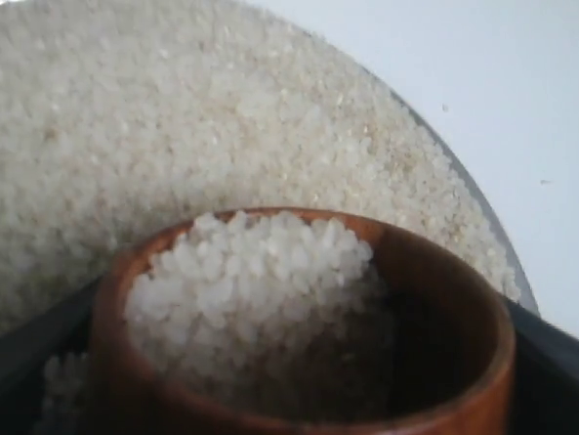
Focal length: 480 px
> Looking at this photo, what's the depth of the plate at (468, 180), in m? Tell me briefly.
It's 0.224 m away.
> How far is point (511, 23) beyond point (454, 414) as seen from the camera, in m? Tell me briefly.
I'd say 0.218 m.
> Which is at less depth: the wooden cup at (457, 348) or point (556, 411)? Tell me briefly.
Point (556, 411) is closer.
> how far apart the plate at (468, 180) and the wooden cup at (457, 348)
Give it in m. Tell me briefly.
Approximately 0.139 m.
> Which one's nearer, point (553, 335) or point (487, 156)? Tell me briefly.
Point (553, 335), by the look of it.
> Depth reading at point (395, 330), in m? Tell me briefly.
About 0.115 m.
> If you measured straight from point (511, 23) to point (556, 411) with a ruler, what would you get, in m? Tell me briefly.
0.269 m or so.
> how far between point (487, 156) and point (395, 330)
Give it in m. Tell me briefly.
Estimated: 0.150 m.
